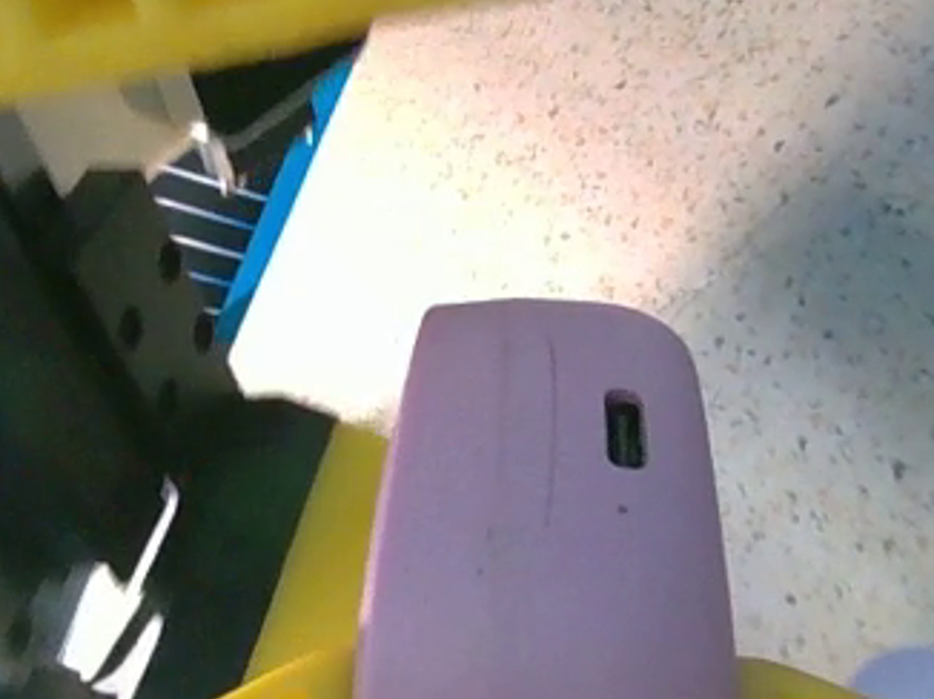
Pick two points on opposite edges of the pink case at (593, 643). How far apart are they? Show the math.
Real size ≈ 2.5 cm
Opposite edges: (359, 643), (732, 643)
Size in pixels = 732 - 359 = 373 px
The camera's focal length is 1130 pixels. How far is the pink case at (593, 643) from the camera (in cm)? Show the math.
Distance from the camera = focal length · real size / size in pixels = 1130 · 2.5 / 373 = 7.6 cm
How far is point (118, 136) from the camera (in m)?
0.171
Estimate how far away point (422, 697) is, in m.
0.071
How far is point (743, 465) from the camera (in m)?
0.278
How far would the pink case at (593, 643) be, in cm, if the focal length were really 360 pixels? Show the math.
Distance from the camera = focal length · real size / size in pixels = 360 · 2.5 / 373 = 2.4 cm
